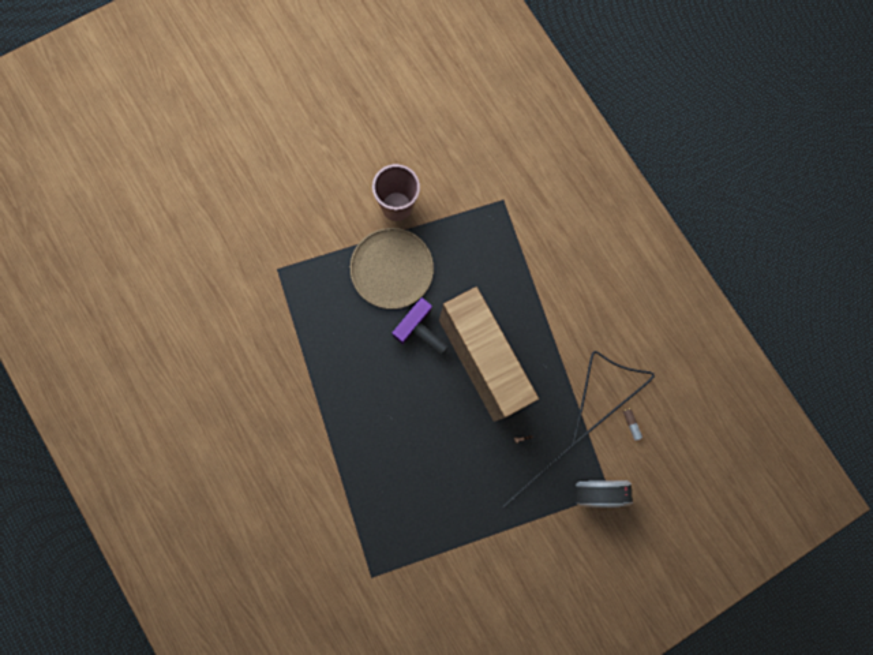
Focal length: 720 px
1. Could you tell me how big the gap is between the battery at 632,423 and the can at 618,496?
about 7.2 centimeters
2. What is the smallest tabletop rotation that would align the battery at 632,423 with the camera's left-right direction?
about 70 deg
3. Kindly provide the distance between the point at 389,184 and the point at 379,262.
about 12.9 centimeters
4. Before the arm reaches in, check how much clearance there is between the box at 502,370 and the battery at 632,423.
about 16.2 centimeters
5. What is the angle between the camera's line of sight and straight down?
about 10 deg
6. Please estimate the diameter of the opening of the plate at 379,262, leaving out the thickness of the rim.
about 13.2 centimeters
